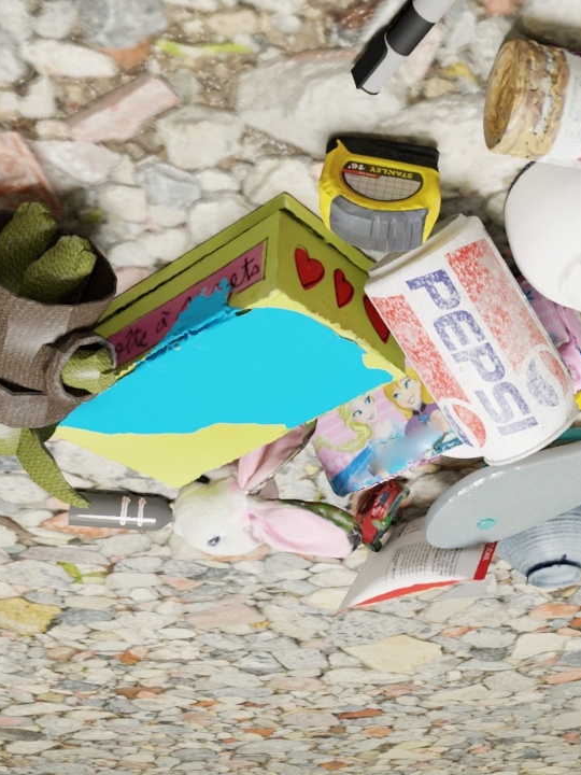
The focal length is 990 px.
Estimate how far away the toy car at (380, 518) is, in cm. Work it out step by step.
Endpoints: (402, 479), (366, 546)
Actual size ≈ 6.8 cm
Size in the image = sqrt((402 - 366)^2 + (546 - 479)^2) = 76 px
Depth = focal length * actual size / size in the image = 990 * 6.8 / 76 = 88.6 cm
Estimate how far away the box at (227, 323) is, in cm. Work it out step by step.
Endpoints: (58, 425), (371, 267)
Actual size ≈ 22.7 cm
Size in the image = sqrt((371 - 58)^2 + (425 - 267)^2) = 351 px
Depth = focal length * actual size / size in the image = 990 * 22.7 / 351 = 64.0 cm
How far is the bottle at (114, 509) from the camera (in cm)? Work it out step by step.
Endpoints: (69, 508), (172, 516)
Actual size ≈ 9.1 cm
Size in the image = sqrt((172 - 69)^2 + (516 - 508)^2) = 103 px
Depth = focal length * actual size / size in the image = 990 * 9.1 / 103 = 87.5 cm
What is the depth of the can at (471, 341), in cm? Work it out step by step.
Endpoints: (417, 247), (539, 450)
Actual size ≈ 14.0 cm
Size in the image = sqrt((539 - 417)^2 + (450 - 247)^2) = 237 px
Depth = focal length * actual size / size in the image = 990 * 14.0 / 237 = 58.5 cm
